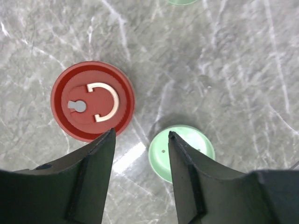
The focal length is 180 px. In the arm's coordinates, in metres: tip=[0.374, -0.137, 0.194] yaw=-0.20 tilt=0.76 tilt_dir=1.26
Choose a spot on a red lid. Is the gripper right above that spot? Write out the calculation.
Red lid: pixel (92, 100)
Spot straight below the gripper: (135, 110)
Gap right in the image ~ -0.062 m
Gap up in the image ~ 0.022 m
Image right, in the arm's axes = (cos(yaw), sin(yaw)) = (cos(-0.20), sin(-0.20)) = (0.980, -0.199)
Image up, in the arm's axes = (-sin(yaw), cos(yaw)) = (0.199, 0.980)
Move = gap right * image right + gap up * image up = -0.062 * (0.980, -0.199) + 0.022 * (0.199, 0.980) = (-0.056, 0.034) m
Target = tip + move = (0.374, -0.137) + (-0.056, 0.034) = (0.318, -0.103) m
Distance to move = sqrt((-0.056)**2 + 0.034**2) = 0.066 m
Lined up (within 0.02 m)? 0.066 >= 0.02, so no
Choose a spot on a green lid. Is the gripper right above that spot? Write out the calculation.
Green lid: pixel (161, 159)
Spot straight below the gripper: (135, 110)
Gap right in the image ~ 0.048 m
Gap up in the image ~ -0.092 m
Image right, in the arm's axes = (cos(yaw), sin(yaw)) = (cos(-0.20), sin(-0.20)) = (0.980, -0.199)
Image up, in the arm's axes = (-sin(yaw), cos(yaw)) = (0.199, 0.980)
Move = gap right * image right + gap up * image up = 0.048 * (0.980, -0.199) + (-0.092) * (0.199, 0.980) = (0.029, -0.100) m
Target = tip + move = (0.374, -0.137) + (0.029, -0.100) = (0.403, -0.237) m
Distance to move = sqrt(0.029**2 + (-0.100)**2) = 0.104 m
Lined up (within 0.02 m)? 0.104 >= 0.02, so no
